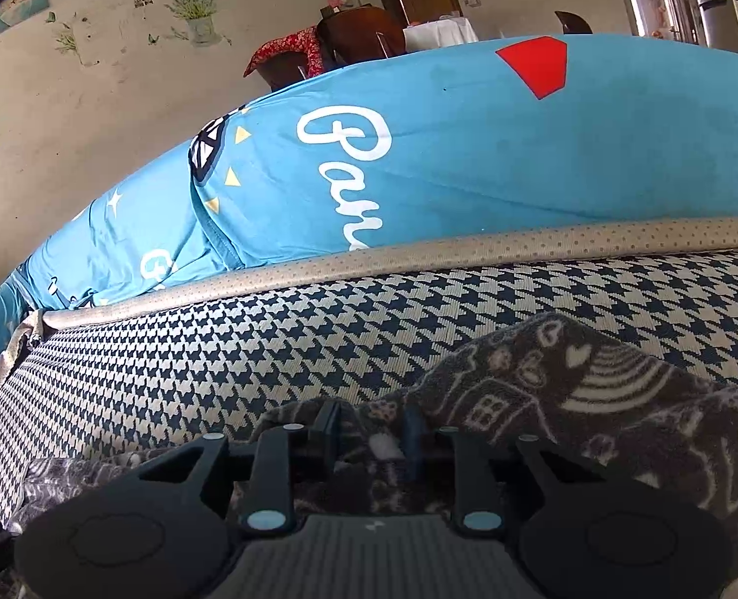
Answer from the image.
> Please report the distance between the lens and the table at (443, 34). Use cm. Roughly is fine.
133 cm
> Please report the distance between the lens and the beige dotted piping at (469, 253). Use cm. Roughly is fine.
27 cm
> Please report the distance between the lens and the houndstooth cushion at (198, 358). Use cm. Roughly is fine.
29 cm
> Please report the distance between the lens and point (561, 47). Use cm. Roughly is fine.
21 cm
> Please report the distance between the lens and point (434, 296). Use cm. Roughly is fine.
25 cm
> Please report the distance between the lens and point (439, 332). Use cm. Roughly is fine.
22 cm
